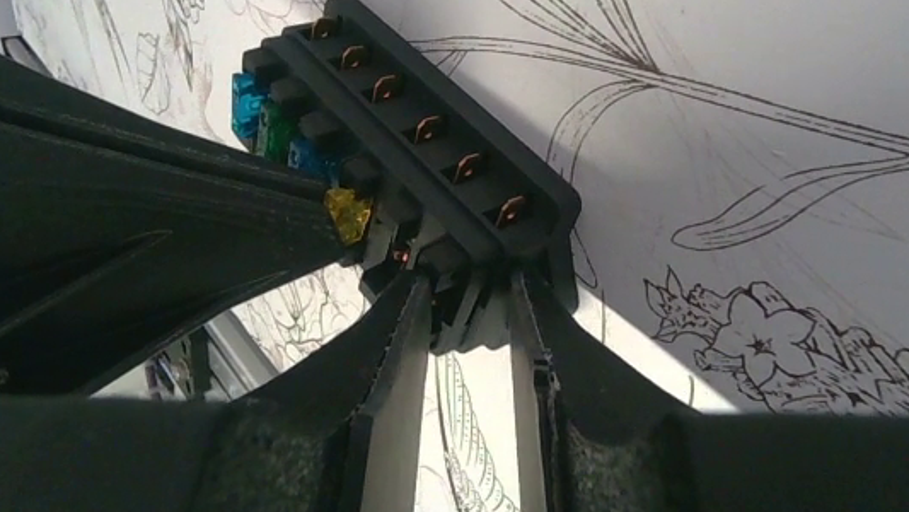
Does the yellow fuse appear on the right-hand side relative to the gripper?

no

Is the yellow fuse still farther away than 4 centimetres along the line the tool tip is pointing?

no

